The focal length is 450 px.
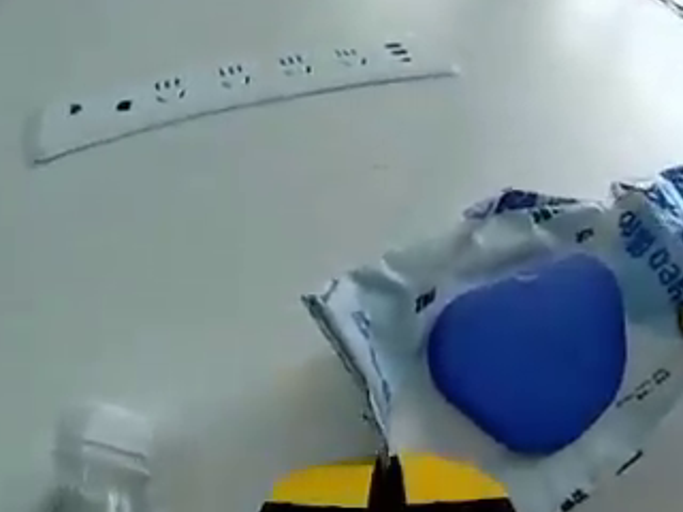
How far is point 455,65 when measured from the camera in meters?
0.32

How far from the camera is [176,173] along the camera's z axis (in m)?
0.22

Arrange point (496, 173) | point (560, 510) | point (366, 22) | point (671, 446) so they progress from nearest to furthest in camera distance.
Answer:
point (560, 510), point (671, 446), point (496, 173), point (366, 22)

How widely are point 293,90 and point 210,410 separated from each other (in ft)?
0.65

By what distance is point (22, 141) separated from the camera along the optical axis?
8.46 inches

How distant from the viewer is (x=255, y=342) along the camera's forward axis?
176 mm

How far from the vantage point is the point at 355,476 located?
0.309 feet

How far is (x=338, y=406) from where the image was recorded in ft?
0.55

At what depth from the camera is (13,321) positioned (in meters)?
0.16

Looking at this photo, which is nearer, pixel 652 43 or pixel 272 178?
pixel 272 178

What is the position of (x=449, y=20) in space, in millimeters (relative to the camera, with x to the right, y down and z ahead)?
(97, -223, 374)

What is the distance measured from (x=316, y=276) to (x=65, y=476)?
0.13 meters

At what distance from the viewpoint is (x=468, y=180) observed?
0.25 m

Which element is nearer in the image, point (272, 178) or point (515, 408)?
point (515, 408)

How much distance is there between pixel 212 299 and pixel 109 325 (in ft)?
0.15

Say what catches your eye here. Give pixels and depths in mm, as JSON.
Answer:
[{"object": "white table", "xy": [13, 282], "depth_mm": 169}, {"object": "white power strip", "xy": [237, 90], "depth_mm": 262}]

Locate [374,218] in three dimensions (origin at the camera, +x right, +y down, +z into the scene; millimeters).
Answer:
(16, -18, 221)

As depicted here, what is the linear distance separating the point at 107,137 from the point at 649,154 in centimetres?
40.7
